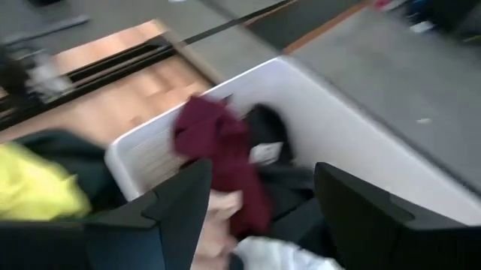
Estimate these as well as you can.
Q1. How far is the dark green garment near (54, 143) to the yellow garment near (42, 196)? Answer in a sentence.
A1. Measured in 3D, the distance from the dark green garment near (54, 143) to the yellow garment near (42, 196) is 9.1 cm.

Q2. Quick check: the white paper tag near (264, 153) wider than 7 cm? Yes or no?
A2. No

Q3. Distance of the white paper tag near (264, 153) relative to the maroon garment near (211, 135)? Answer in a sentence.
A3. The white paper tag near (264, 153) lies at a distance from the maroon garment near (211, 135) of about 8.6 cm.

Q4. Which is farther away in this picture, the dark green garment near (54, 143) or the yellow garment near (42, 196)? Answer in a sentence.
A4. As for the dark green garment near (54, 143) and the yellow garment near (42, 196), the farther away is the dark green garment.

